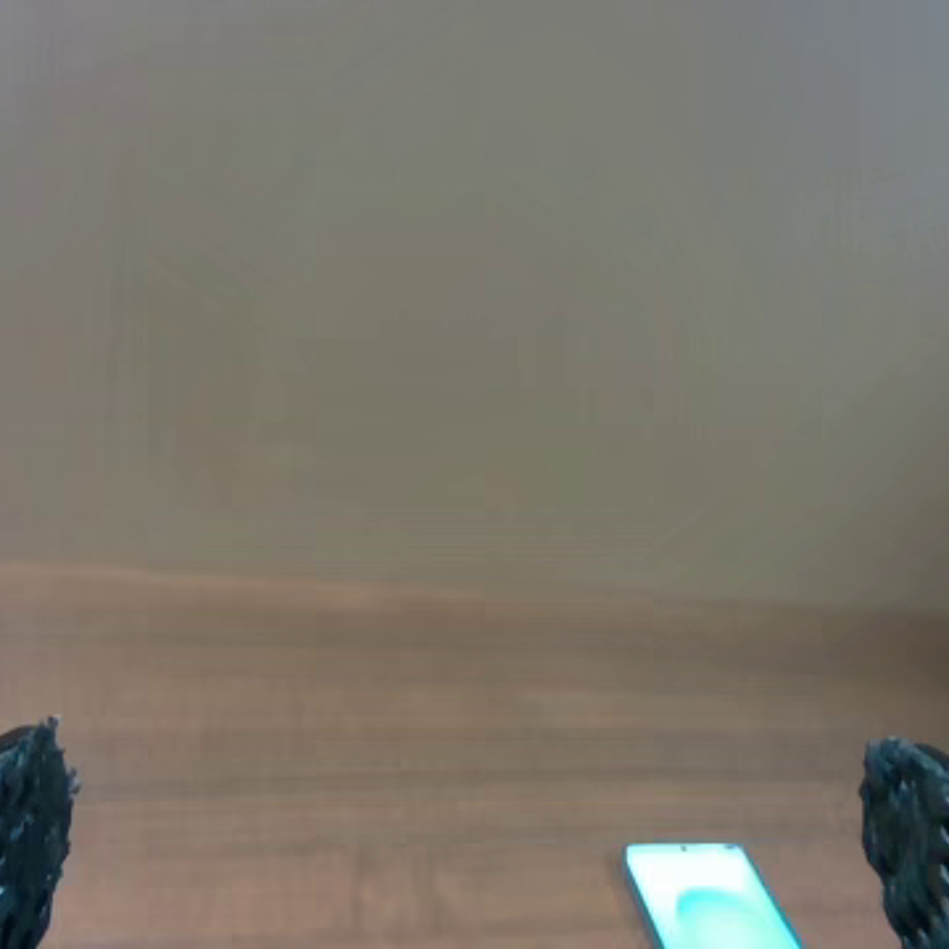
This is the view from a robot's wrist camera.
gripper advance to level with the phone - 212 mm
the phone lateral position vs fingertips - Right 107 mm
